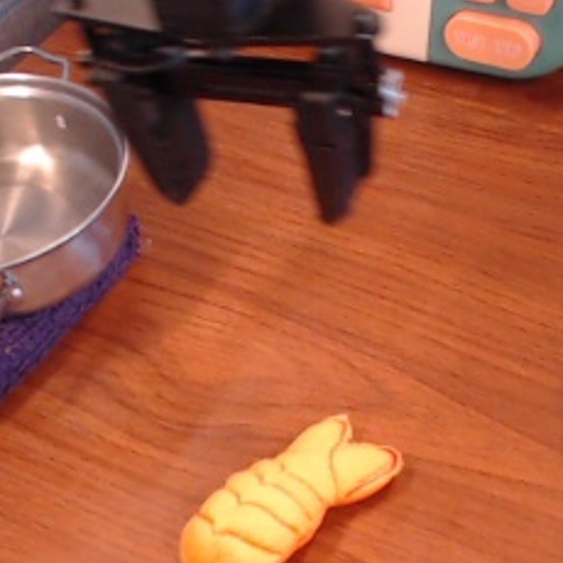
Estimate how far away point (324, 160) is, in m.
0.435
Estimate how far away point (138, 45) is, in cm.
44.5
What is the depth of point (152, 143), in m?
0.454
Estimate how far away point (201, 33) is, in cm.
41.8
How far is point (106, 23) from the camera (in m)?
0.431
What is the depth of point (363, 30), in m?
0.406
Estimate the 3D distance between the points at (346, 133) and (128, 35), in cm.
7.5
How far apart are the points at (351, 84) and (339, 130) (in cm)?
1.3
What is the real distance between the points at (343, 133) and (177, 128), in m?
0.068
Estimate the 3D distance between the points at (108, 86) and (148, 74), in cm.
1.2
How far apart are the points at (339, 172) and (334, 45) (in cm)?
3.7
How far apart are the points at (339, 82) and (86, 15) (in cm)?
7.9
